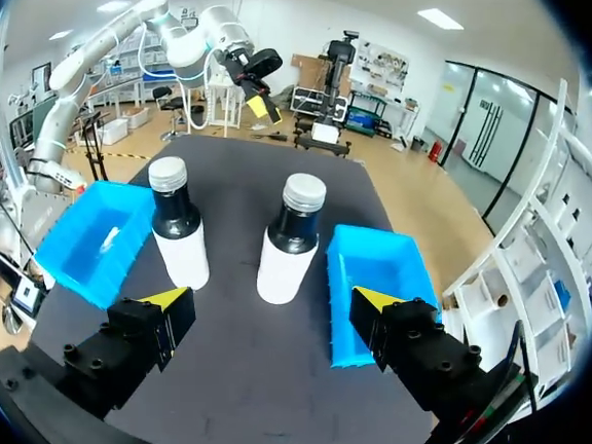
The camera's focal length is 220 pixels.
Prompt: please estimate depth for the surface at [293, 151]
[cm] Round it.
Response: 71 cm or so.

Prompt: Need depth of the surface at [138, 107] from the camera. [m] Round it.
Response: 2.37 m or so.

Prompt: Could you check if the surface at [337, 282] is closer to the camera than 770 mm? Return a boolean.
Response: True

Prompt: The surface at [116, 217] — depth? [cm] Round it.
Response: About 34 cm from the camera.

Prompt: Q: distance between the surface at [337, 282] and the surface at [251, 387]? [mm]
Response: Estimated: 196 mm.

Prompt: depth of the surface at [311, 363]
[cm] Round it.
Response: That's 25 cm.

